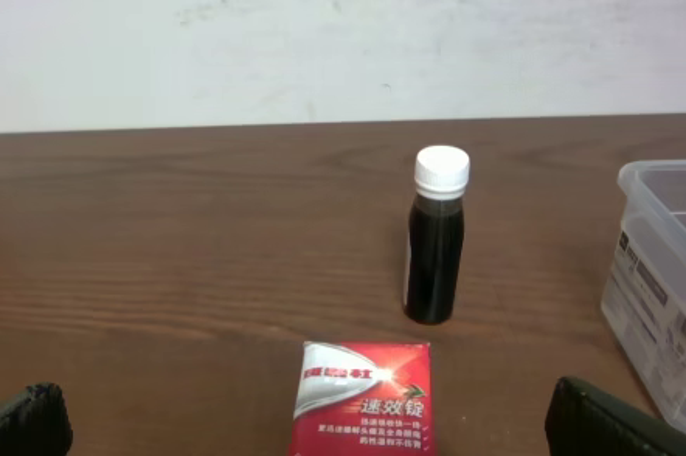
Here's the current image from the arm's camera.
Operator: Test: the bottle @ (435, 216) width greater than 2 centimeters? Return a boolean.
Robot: true
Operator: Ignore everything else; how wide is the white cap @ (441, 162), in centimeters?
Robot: 2.8 centimeters wide.
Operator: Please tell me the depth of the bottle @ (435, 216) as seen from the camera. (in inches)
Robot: It's roughly 11.4 inches from the lens.
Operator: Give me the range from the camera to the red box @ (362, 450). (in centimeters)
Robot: Close to 19.7 centimeters.
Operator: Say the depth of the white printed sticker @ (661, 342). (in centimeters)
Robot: Around 26.3 centimeters.
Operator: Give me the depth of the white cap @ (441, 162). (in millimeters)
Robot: About 274 millimeters from the camera.
